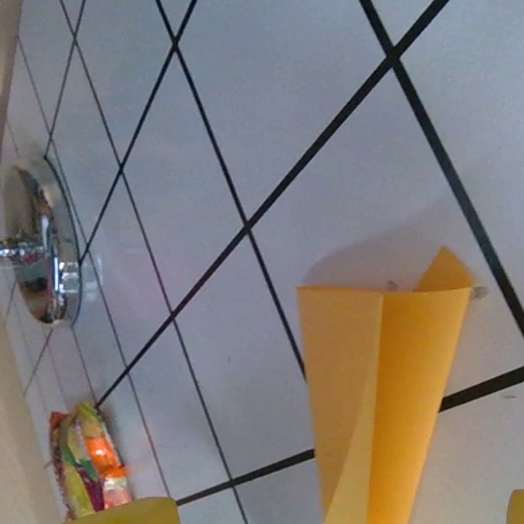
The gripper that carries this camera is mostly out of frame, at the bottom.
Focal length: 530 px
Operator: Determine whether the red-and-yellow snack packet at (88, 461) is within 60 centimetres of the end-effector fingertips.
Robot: Yes
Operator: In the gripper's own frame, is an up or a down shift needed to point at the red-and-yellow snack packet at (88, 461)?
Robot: Down
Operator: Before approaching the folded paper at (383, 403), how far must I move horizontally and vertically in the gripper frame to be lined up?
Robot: 1.6 centimetres to the right, 3.0 centimetres down
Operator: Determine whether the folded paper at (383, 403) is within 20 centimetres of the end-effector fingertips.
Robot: Yes
